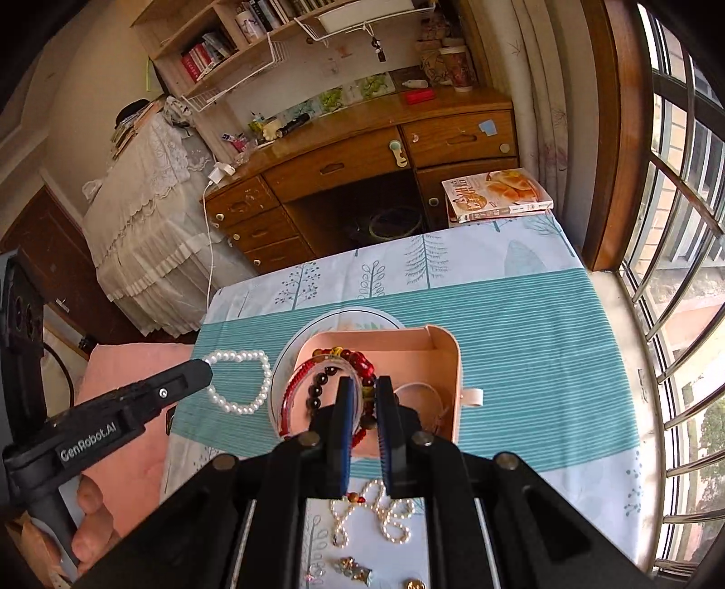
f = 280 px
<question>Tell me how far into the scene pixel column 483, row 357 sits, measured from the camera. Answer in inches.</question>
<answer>Somewhere near 10.7 inches.</answer>
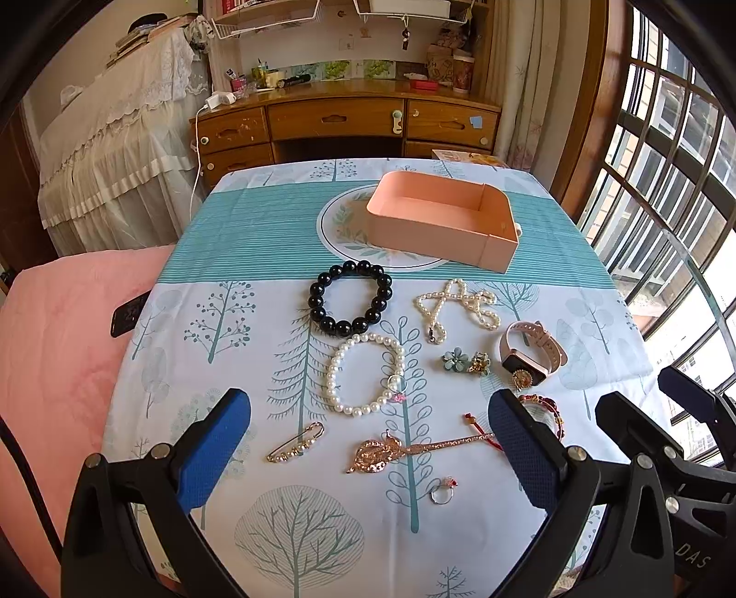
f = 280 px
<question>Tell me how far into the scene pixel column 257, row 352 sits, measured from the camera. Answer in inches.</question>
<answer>Somewhere near 9.9 inches.</answer>
